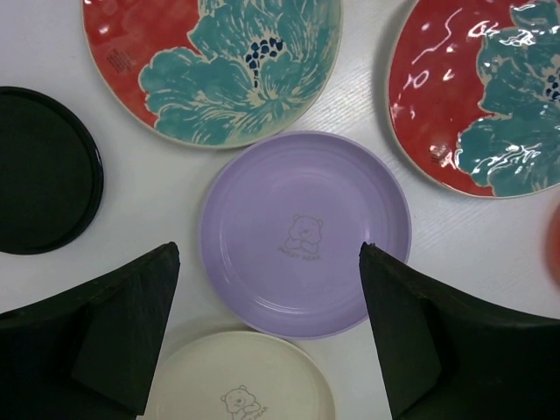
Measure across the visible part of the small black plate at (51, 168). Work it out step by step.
Actual span ≈ 13.6 cm
Opposite edges: (52, 99), (52, 249)
Span in pixels = 249 − 99 = 150 px
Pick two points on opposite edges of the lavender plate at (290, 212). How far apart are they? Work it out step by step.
Actual span ≈ 20.1 cm
Opposite edges: (242, 319), (360, 147)
Span in pixels = √((360 − 242)² + (319 − 147)²) = 209 px
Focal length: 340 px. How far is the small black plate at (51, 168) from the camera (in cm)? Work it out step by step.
Distance = focal length × actual span / span in pixels = 340 × 13.6 / 150 = 30.8 cm
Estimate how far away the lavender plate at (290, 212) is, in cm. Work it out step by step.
Distance = focal length × actual span / span in pixels = 340 × 20.1 / 209 = 32.7 cm
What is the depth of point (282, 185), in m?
0.332
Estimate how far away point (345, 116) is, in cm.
32.5
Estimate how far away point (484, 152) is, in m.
0.331
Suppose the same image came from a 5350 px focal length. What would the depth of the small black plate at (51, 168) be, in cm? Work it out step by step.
Distance = focal length × actual span / span in pixels = 5350 × 13.6 / 150 = 485.1 cm
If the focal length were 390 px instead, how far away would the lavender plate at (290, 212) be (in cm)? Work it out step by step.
Distance = focal length × actual span / span in pixels = 390 × 20.1 / 209 = 37.5 cm
